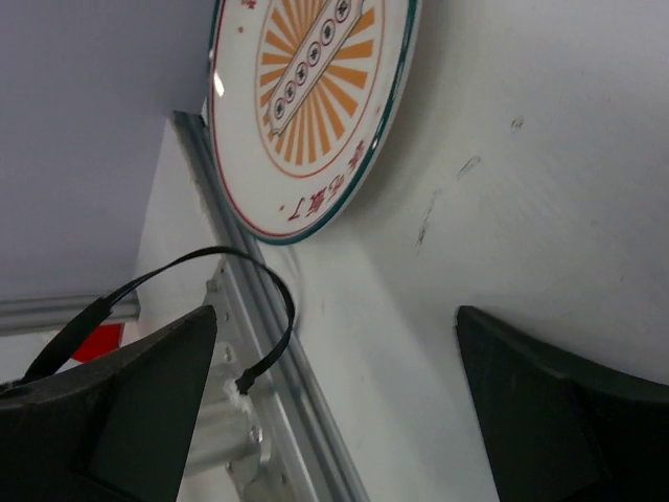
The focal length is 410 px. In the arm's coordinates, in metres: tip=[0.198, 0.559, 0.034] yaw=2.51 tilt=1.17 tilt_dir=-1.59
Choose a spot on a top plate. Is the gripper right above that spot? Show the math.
Top plate: at (309, 72)
Going straight down, the gripper lands at: (403, 310)
Error right in the image ≈ -0.056 m
Error up in the image ≈ 0.117 m
Image right, in the arm's axes = (cos(yaw), sin(yaw)) = (cos(2.51), sin(2.51)) = (-0.807, 0.590)
Image up, in the arm's axes = (-sin(yaw), cos(yaw)) = (-0.590, -0.807)
Move = error right × image right + error up × image up = -0.056 × (-0.807, 0.590) + 0.117 × (-0.590, -0.807) = (-0.024, -0.127) m
Goal = tip + move = (0.198, 0.559) + (-0.024, -0.127) = (0.174, 0.432) m
Length of the move = √((-0.024)² + (-0.127)²) = 0.129 m
Lined up (within 0.02 m)? 0.129 ≥ 0.02, so no
